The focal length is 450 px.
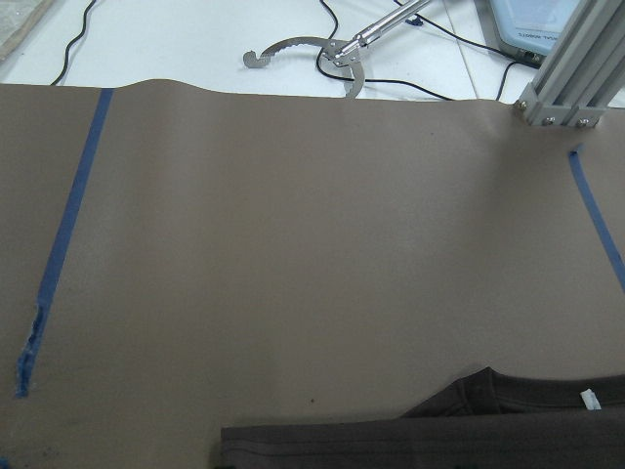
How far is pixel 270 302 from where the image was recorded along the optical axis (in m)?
0.295

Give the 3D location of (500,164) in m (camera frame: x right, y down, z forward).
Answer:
(0.157, -0.061, 0.382)

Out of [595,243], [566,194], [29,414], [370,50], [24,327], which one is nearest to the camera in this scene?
[29,414]

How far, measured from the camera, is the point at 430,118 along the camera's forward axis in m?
0.405

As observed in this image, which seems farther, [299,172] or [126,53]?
[126,53]

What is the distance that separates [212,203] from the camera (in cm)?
33.3

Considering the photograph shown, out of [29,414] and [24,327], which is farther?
[24,327]

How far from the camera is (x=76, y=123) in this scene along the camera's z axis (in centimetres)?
36.2

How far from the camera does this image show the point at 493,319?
0.997ft

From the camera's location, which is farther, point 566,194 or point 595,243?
point 566,194

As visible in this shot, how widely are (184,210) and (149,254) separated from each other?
1.62 inches

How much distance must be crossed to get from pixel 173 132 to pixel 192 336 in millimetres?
175

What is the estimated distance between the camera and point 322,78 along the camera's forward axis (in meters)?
0.582

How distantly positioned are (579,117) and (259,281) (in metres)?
0.319

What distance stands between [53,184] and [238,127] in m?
0.145

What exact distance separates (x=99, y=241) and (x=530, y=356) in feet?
0.966

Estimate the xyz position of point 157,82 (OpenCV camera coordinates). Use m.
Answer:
(-0.135, -0.134, 0.394)

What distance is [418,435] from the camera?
25.8cm

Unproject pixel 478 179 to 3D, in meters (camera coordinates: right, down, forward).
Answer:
(0.135, -0.047, 0.371)

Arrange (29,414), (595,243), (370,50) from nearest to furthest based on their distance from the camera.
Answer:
1. (29,414)
2. (595,243)
3. (370,50)

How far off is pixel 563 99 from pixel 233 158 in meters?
0.282

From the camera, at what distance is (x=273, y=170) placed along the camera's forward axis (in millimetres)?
356

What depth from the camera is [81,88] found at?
384 mm
